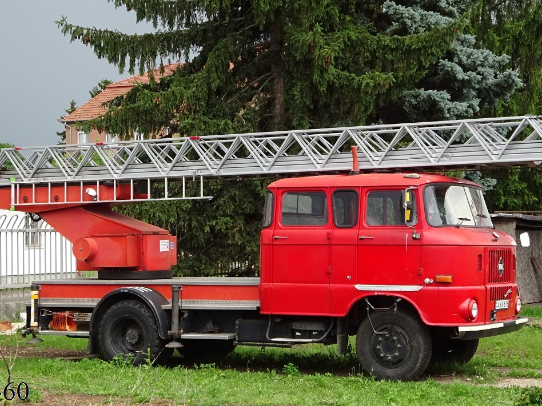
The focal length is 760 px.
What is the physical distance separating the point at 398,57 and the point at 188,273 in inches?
285

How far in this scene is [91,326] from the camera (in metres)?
11.3

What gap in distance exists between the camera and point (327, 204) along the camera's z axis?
33.4ft

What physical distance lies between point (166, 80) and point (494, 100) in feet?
27.4

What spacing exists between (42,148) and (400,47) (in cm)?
871

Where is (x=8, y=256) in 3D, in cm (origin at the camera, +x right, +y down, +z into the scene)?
(-583, 118, 1704)

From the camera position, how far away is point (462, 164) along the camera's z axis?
10429mm

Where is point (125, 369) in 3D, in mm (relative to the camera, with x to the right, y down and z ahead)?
(-1961, 2242, 10322)

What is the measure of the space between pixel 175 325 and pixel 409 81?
9.58 m

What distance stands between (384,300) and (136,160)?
5.00m

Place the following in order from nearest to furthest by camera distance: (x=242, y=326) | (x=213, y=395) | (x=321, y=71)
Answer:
(x=213, y=395), (x=242, y=326), (x=321, y=71)

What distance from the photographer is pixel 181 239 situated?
749 inches

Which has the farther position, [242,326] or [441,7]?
[441,7]

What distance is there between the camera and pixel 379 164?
11.0 m

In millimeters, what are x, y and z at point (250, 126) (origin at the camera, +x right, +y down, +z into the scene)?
(-510, -1874, 18695)

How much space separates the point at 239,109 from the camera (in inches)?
751

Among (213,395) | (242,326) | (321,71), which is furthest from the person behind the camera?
(321,71)

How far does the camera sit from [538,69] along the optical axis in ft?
78.8

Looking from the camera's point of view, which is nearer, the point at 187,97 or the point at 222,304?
the point at 222,304

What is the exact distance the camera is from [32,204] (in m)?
12.5

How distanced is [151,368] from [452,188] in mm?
4732

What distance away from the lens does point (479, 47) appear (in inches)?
882

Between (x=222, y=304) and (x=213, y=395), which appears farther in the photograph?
(x=222, y=304)
